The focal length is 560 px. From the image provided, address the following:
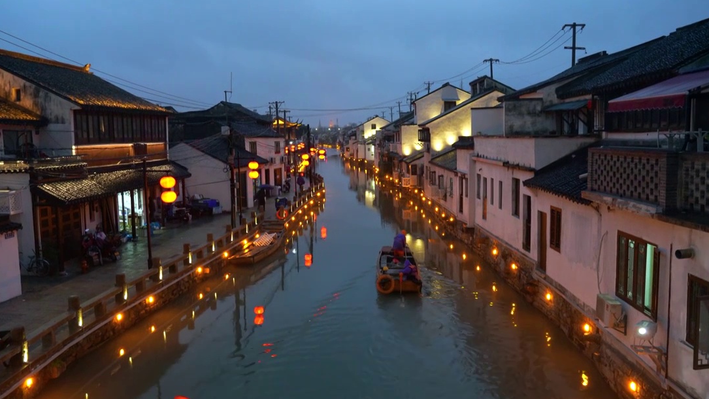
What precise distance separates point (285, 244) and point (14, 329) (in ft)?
62.3

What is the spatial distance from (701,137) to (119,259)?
19423 mm

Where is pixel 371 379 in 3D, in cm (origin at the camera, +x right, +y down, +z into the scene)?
(40, 421, 1310)

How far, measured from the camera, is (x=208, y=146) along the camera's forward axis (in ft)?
122

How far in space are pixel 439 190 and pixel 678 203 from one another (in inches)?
1112

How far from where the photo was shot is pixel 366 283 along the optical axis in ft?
70.6

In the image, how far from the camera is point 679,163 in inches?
341

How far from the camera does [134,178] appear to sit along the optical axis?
24.9 metres

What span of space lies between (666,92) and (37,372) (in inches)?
533

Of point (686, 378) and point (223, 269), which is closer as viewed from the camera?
point (686, 378)

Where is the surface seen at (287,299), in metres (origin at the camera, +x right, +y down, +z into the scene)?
(-2.37, 3.55, 19.79)

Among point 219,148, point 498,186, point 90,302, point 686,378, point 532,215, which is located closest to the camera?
point 686,378

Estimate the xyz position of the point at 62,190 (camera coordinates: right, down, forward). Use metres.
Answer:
(-10.27, -0.33, 19.40)

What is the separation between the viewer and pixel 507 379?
1309 cm

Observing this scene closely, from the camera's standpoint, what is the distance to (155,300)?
59.0 feet

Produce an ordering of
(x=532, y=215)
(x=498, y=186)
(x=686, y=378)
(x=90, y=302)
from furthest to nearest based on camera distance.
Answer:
(x=498, y=186), (x=532, y=215), (x=90, y=302), (x=686, y=378)

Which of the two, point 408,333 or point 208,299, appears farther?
point 208,299

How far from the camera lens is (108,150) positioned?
82.2 feet

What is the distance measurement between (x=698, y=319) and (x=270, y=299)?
14.4 metres

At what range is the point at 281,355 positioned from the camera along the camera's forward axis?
14.6m

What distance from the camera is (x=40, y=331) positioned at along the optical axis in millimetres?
12871

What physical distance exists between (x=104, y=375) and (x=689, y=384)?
40.1ft
